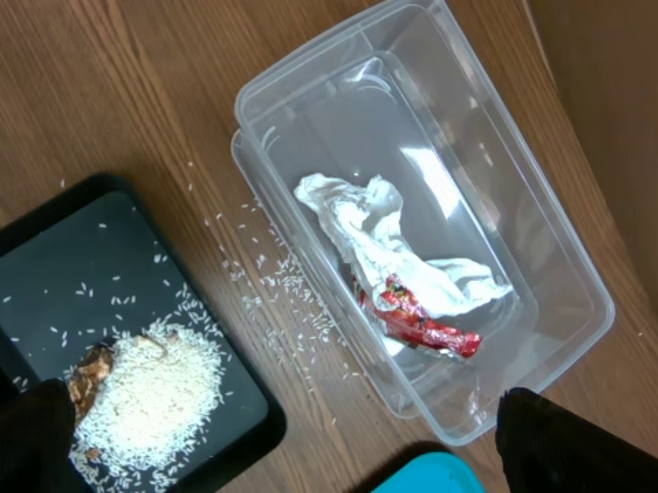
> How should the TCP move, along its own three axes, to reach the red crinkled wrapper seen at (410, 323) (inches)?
right 4.4, down 6.6, forward 10.4
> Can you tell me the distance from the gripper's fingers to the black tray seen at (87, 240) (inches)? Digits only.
13.3
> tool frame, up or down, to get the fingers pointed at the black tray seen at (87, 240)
down
